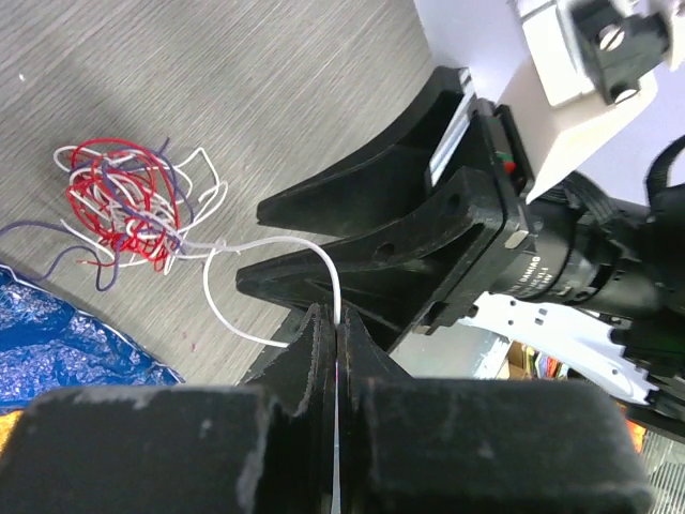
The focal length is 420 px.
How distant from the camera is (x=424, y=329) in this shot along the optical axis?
0.657 feet

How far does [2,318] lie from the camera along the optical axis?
0.232 m

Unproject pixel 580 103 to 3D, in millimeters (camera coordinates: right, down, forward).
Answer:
(75, -49, 132)

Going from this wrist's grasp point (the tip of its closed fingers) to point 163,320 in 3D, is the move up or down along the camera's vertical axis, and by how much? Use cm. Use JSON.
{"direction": "down", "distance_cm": 3.2}

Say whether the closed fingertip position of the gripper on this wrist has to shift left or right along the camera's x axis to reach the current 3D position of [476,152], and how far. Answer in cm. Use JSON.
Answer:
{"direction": "right", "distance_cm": 5.4}

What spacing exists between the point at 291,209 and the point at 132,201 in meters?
0.135

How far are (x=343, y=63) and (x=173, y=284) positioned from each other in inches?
10.69

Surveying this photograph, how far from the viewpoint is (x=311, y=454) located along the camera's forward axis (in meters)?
0.055

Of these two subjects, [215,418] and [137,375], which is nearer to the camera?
[215,418]

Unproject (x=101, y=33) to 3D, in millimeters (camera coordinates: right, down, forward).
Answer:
(-160, -149, 273)

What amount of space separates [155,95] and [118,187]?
0.076m

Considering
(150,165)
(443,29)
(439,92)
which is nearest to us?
(439,92)

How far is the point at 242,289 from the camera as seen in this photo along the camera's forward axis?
0.197 meters

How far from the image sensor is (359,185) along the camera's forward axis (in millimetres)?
210

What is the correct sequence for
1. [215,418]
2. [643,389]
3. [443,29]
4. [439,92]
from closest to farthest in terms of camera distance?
[215,418] → [439,92] → [643,389] → [443,29]

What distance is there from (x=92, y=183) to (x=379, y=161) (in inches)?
8.03

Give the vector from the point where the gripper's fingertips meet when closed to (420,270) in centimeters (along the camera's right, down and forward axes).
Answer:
(3.3, -1.4, 1.3)

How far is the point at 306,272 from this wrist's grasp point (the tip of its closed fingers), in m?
0.036

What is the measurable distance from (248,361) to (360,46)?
343 mm

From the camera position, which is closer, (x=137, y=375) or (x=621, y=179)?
(x=137, y=375)

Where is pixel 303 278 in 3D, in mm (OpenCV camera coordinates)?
(-18, 9, 185)

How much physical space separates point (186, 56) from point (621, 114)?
29.8 cm

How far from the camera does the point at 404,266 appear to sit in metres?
0.161

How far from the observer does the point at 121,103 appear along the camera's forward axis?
0.291 meters

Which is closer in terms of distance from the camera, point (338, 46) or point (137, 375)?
point (137, 375)

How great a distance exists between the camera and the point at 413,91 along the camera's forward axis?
51.4 centimetres

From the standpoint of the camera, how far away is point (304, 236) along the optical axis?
1.433 feet
